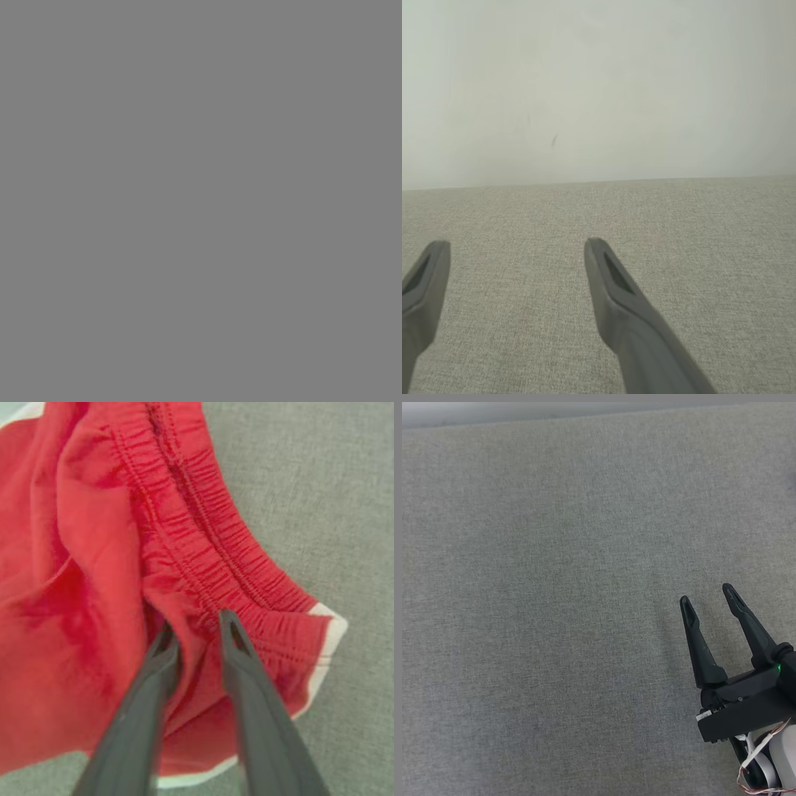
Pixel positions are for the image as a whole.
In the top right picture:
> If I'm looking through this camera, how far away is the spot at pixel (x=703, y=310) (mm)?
195
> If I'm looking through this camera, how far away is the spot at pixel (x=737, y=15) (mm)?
447
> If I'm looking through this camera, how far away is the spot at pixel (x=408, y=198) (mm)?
354
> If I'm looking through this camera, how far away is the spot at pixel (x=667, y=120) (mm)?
497
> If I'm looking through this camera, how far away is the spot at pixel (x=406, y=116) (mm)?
499
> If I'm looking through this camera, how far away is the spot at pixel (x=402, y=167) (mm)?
535
